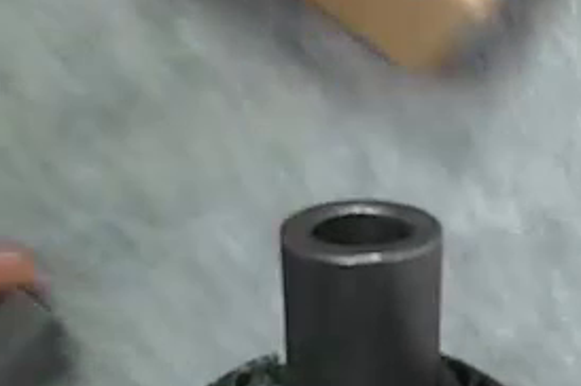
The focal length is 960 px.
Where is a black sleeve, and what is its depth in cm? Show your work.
Pixel: (361, 321)
Edge pixels: (285, 361), (439, 361)
Size in pixels = 439 - 285 = 154 px
Physical size ≈ 1.9 cm
Depth = focal length × physical size / size in pixels = 960 × 1.9 / 154 = 11.8 cm
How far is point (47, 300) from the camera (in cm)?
21.0
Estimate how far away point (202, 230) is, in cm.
22.8
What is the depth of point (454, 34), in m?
0.240
